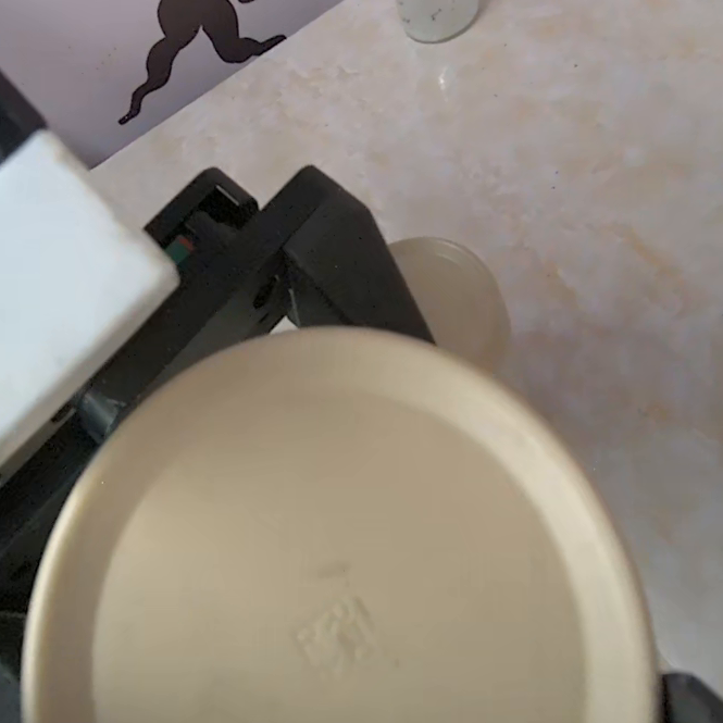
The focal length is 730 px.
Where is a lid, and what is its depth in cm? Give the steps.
Location: (335, 655)
Edges: (23, 656), (656, 656)
Size in pixels = 656 - 23 = 633 px
True size ~ 8.1 cm
Distance from the camera = focal length * true size / size in pixels = 730 * 8.1 / 633 = 9.3 cm
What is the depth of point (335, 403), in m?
0.107
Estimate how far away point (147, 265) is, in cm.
7.9
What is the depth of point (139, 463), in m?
0.104
